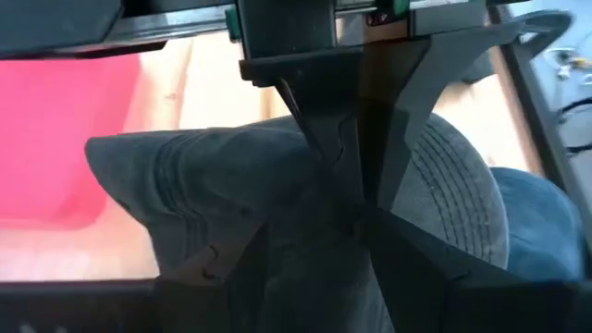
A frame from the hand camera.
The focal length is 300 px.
Please give distance of the hat near column 185, row 176 from point column 375, row 296.
9.4 centimetres
What distance separates point column 100, row 277 from point column 247, row 303?
19.6 centimetres
Distance from point column 450, row 272 to point column 546, row 213?
27.3 centimetres
What is the depth value of point column 546, row 213?
26.0 centimetres
What depth would a depth sensor at the camera report for point column 247, row 303?
7.2 centimetres
